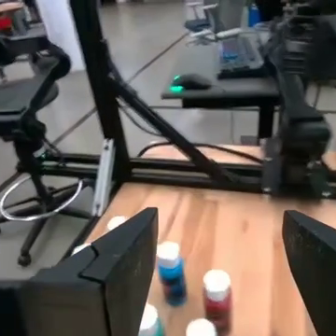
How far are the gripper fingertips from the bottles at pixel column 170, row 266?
Approx. 0.292 m
